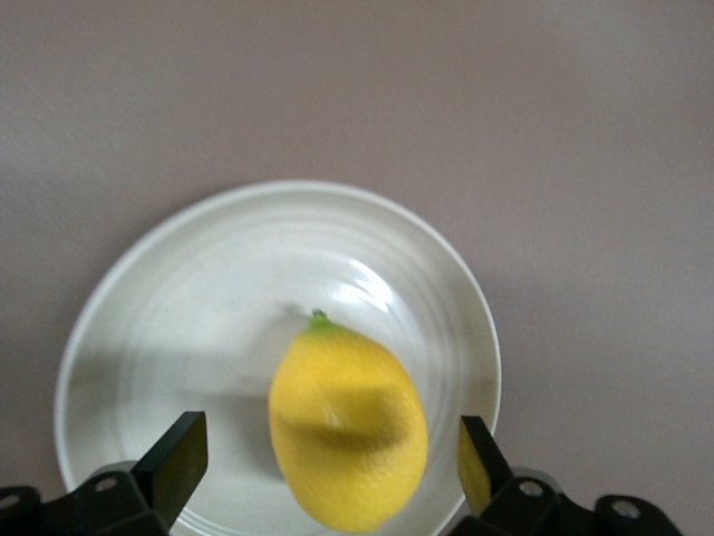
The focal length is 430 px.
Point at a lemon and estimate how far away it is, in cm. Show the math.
Pixel: (348, 430)
Edges: (303, 510), (388, 351)
Size in the image = sqrt((388 - 303)^2 + (510 - 351)^2) = 180 px
True size ≈ 6.9 cm
Depth = focal length * true size / size in the image = 430 * 6.9 / 180 = 16.5 cm
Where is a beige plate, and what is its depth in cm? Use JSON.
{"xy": [167, 312], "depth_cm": 18.6}
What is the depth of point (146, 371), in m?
0.185
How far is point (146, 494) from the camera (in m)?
0.113
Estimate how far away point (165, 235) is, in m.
0.175
